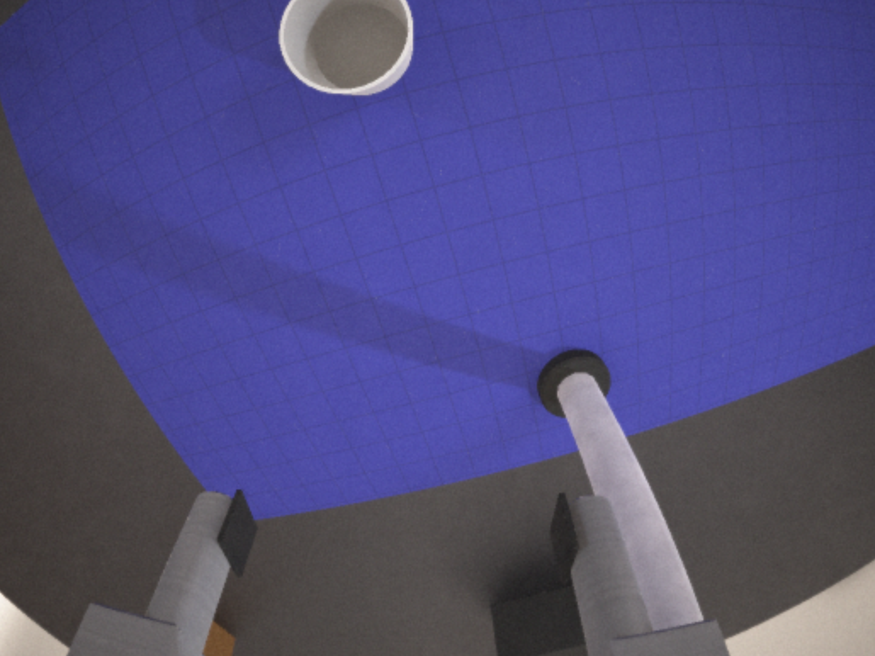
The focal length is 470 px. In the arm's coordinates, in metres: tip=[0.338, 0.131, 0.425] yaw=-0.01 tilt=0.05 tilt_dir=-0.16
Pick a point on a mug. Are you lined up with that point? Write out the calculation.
Mug: at (349, 29)
Going straight down, the gripper lands at: (407, 191)
Error right in the picture ≈ -0.049 m
Error up in the picture ≈ 0.160 m
Picture right, in the arm's axes = (cos(yaw), sin(yaw)) = (cos(-0.01), sin(-0.01)) = (1.000, -0.010)
Picture up, in the arm's axes = (-sin(yaw), cos(yaw)) = (0.010, 1.000)
Move = error right · picture right + error up · picture up = -0.049 · (1.000, -0.010) + 0.160 · (0.010, 1.000) = (-0.047, 0.160) m
Goal = tip + move = (0.338, 0.131) + (-0.047, 0.160) = (0.291, 0.291) m
Distance to move = √((-0.047)² + 0.160²) = 0.167 m
Lined up (within 0.02 m)? 0.167 ≥ 0.02, so no
